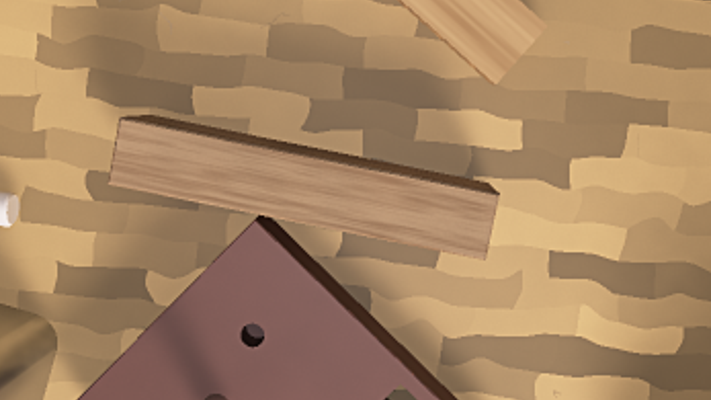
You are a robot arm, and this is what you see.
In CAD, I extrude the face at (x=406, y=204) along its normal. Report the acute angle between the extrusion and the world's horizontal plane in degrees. 90
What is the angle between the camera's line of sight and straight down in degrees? 7
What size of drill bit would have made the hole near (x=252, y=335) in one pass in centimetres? 1
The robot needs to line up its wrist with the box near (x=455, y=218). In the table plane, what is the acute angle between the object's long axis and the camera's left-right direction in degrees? 11
